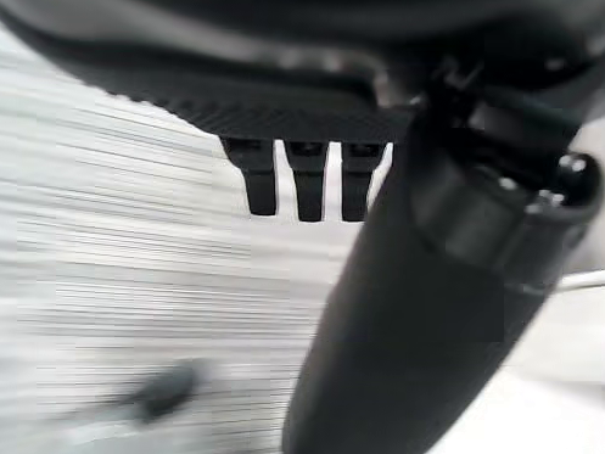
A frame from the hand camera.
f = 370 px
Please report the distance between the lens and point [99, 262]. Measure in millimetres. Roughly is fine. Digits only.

618

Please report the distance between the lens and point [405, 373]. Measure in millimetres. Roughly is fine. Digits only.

73

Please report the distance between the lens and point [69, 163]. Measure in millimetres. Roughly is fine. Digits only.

647

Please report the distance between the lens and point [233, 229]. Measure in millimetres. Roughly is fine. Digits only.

693

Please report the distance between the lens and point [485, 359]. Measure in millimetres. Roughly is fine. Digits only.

68

